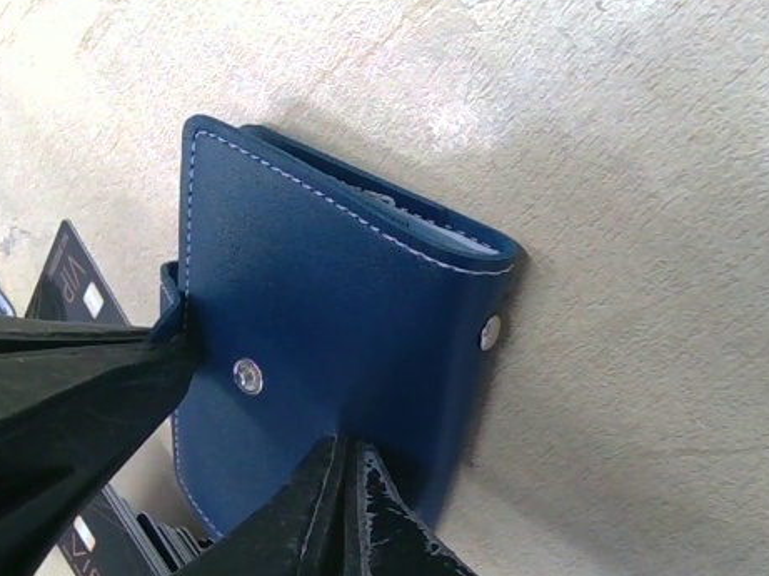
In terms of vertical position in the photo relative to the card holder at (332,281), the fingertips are further down.
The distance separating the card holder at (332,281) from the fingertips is 4 cm.
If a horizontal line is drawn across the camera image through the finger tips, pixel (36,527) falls below it.
